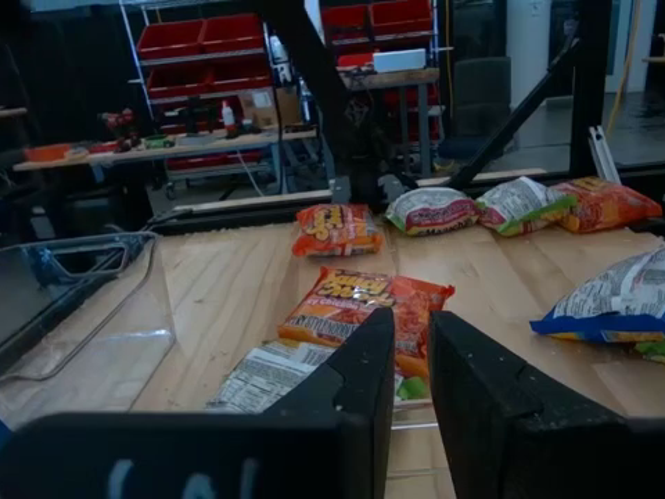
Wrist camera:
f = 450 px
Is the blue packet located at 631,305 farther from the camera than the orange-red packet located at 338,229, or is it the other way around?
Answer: I'd go with the orange-red packet.
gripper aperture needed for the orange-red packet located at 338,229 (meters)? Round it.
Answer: I'd estimate 0.11 m.
